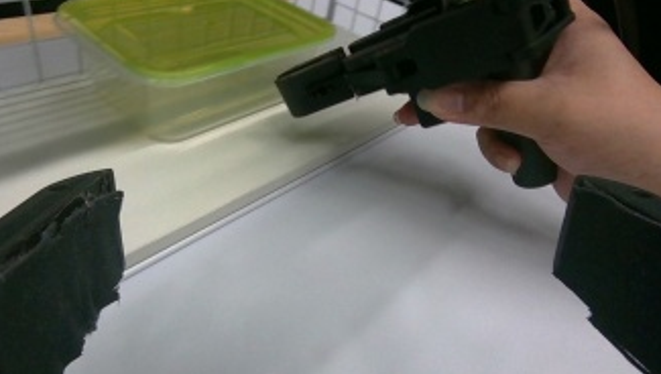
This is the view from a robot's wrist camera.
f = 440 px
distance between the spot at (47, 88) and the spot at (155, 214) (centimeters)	13.2
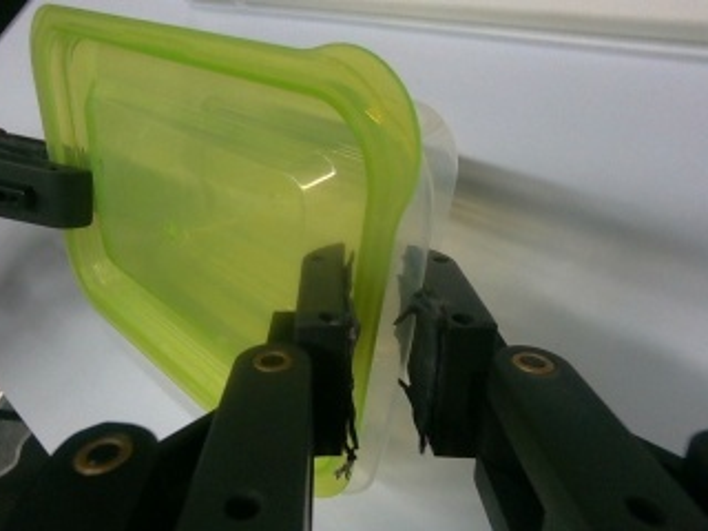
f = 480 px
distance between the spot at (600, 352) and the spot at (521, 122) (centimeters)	9.0
